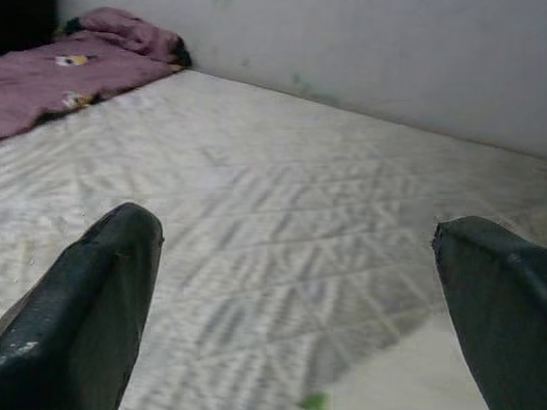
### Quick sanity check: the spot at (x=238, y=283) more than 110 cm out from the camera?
no

